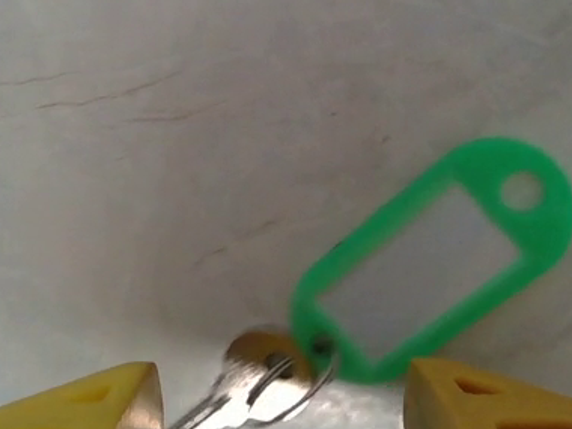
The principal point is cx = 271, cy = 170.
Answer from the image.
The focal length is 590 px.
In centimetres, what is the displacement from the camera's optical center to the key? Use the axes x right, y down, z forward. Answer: (-0.1, 3.6, 10.4)
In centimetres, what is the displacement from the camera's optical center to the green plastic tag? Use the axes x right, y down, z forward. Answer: (3.1, 0.0, 8.7)
